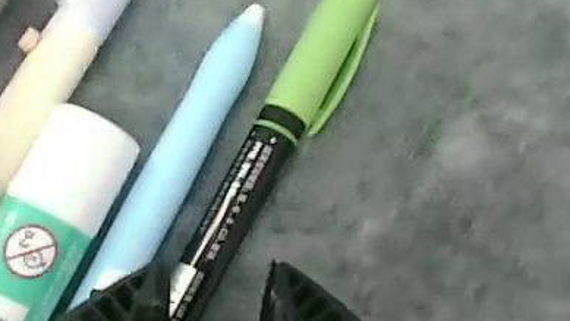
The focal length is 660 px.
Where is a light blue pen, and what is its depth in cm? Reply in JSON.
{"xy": [176, 159], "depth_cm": 14.1}
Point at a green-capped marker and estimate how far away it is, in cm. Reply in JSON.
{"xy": [304, 71], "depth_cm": 15.0}
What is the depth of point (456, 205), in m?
0.16
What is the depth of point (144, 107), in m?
0.15
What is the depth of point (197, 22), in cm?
15.7
